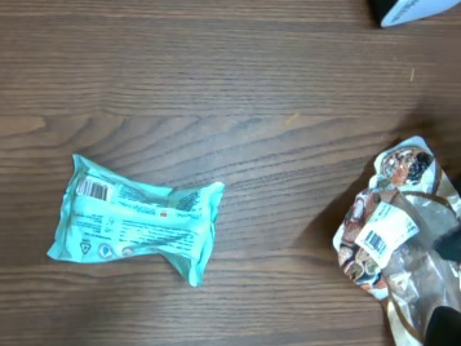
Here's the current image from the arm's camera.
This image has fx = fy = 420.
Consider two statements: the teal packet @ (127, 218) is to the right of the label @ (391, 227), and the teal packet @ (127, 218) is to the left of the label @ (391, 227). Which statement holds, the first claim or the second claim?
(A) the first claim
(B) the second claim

B

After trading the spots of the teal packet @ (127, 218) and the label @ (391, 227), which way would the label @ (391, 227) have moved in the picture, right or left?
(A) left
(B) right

A

